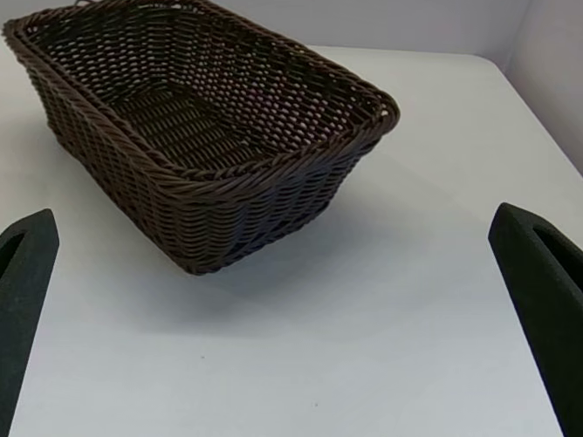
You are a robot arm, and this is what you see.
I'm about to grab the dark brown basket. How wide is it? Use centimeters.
19.0
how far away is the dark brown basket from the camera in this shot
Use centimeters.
52.0
